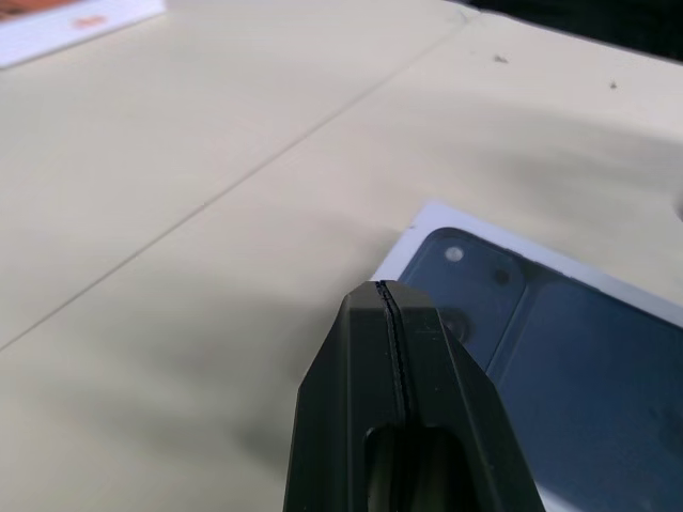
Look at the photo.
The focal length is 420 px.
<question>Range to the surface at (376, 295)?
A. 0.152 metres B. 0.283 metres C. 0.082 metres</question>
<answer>C</answer>
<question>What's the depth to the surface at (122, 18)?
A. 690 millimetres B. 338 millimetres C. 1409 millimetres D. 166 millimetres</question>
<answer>B</answer>
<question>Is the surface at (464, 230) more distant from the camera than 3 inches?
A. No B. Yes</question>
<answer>B</answer>
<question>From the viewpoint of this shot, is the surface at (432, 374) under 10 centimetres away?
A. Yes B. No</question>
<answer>A</answer>
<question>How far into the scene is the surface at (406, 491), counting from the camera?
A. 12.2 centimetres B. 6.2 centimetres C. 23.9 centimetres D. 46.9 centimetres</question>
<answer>B</answer>
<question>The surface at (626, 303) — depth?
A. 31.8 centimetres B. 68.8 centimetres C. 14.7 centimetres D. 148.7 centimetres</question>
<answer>C</answer>
